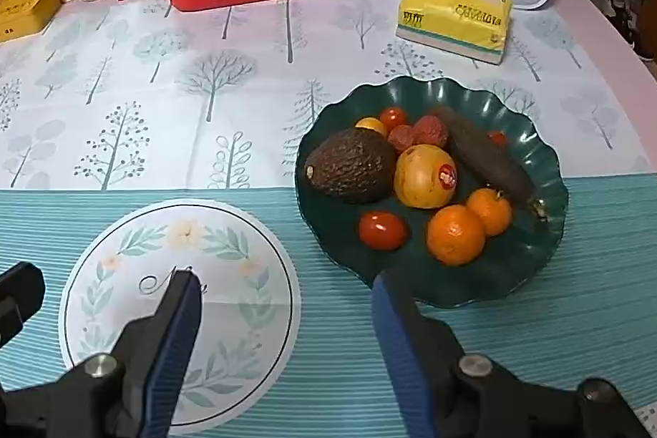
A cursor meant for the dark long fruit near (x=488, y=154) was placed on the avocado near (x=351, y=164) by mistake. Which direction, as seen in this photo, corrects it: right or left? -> right
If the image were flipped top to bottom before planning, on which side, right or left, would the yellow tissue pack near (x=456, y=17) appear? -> right
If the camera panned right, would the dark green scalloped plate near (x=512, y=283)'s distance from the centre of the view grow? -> no
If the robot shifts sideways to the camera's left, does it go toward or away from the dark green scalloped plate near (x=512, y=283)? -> away from
